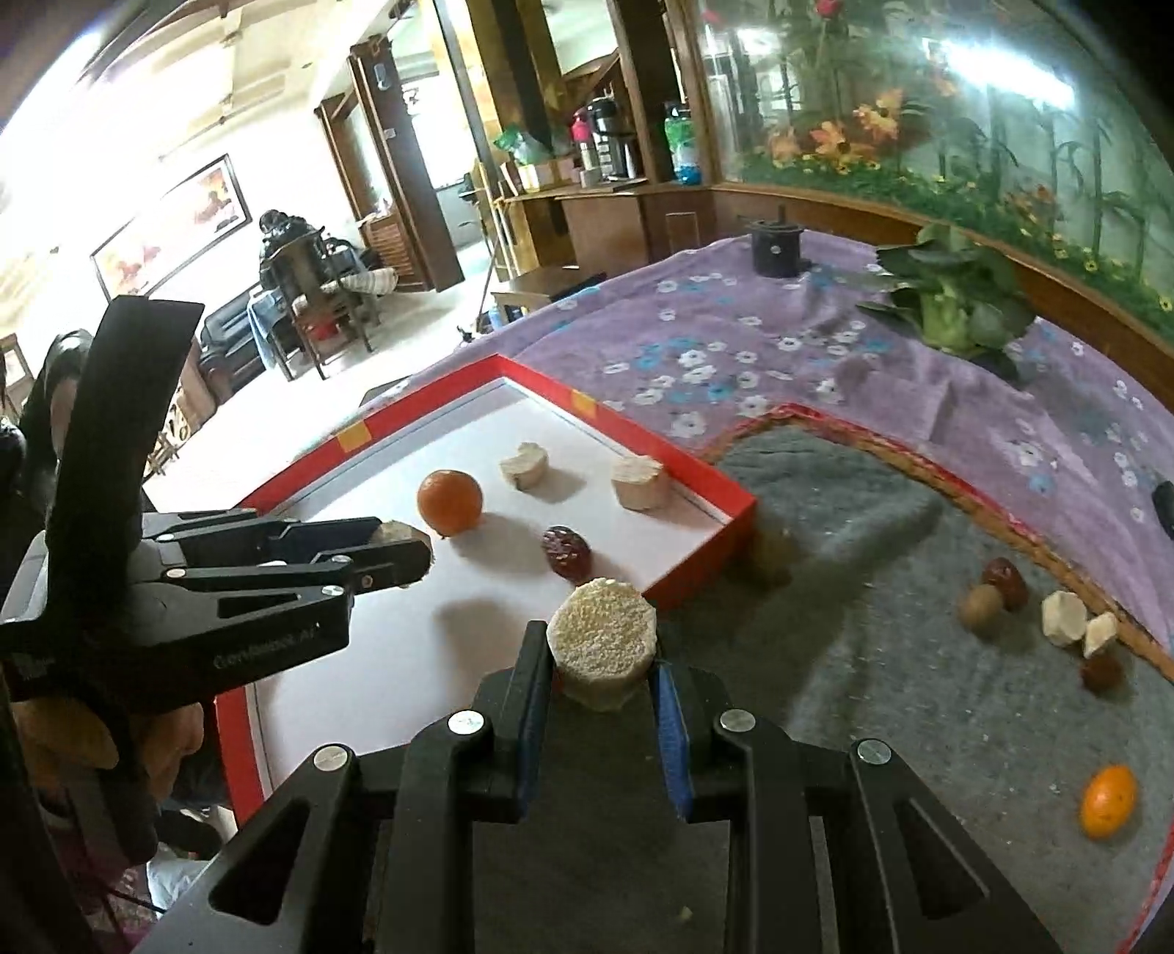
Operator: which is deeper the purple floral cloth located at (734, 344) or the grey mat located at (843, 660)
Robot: the purple floral cloth
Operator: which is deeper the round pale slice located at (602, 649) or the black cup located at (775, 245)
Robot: the black cup
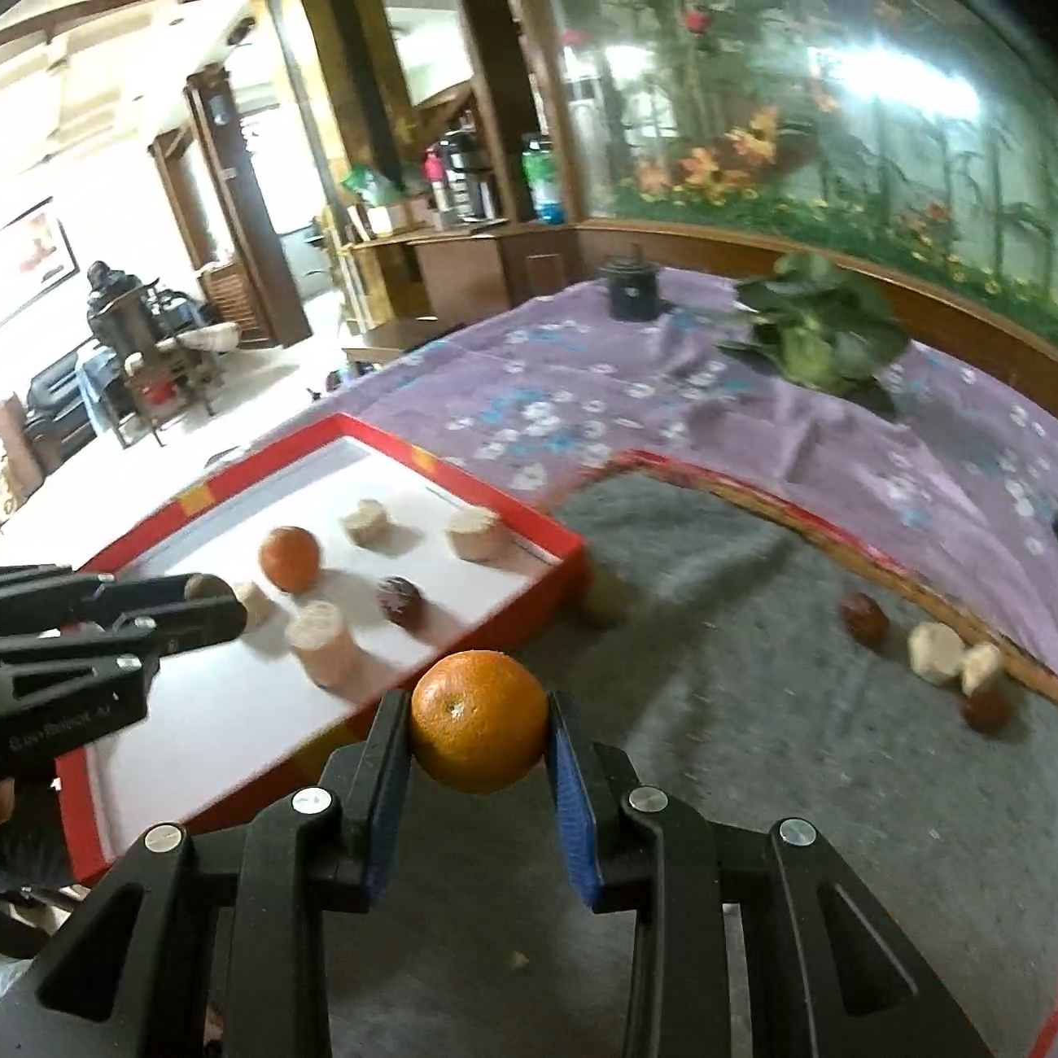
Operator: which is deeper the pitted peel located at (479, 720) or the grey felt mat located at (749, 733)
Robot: the grey felt mat
